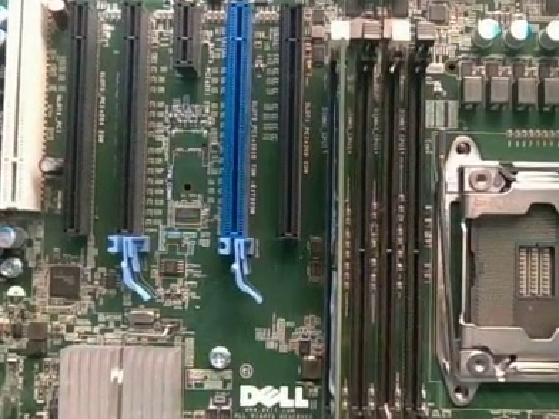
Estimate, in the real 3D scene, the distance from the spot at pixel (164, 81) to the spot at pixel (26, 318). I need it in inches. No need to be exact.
Roughly 4 inches in a straight line.

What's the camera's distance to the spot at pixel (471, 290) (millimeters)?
Estimated at 212 millimeters.

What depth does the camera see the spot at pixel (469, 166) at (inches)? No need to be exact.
Roughly 8 inches.

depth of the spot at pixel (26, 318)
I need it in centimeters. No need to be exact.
That's 22 centimeters.

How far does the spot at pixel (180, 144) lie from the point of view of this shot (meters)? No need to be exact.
About 0.22 meters from the camera.

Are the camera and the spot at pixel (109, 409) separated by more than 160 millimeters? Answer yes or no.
yes

